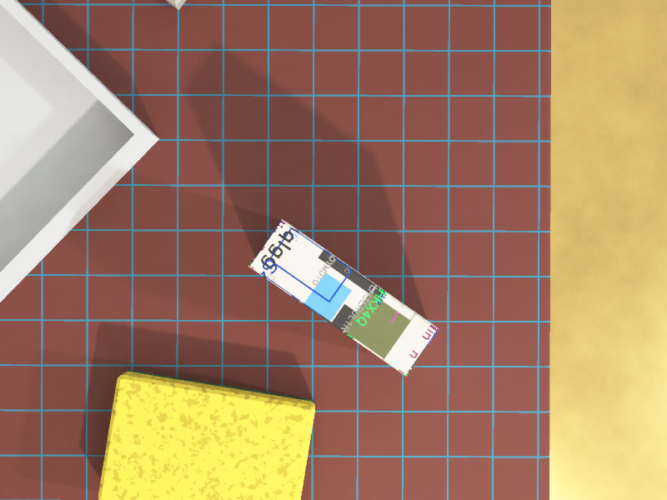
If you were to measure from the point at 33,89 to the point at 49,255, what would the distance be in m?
0.089

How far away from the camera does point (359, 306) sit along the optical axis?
1.871 feet

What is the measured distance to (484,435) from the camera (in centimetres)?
64.5

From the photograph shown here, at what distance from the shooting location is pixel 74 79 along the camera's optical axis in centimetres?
64.1

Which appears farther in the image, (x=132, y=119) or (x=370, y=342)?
(x=132, y=119)

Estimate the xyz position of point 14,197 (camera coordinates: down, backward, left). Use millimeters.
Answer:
(-28, -642, 170)

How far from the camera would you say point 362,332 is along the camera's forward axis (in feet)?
1.871

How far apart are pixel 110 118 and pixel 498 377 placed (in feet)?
0.818

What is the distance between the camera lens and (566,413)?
129.4 cm

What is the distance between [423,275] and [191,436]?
14.9cm

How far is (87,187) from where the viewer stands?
618 millimetres

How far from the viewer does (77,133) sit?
642 millimetres

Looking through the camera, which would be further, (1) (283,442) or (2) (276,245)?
(1) (283,442)

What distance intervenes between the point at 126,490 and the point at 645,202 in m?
0.825

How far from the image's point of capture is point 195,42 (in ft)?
2.114

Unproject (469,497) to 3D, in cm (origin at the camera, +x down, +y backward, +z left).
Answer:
(13.2, -64.5, -7.3)
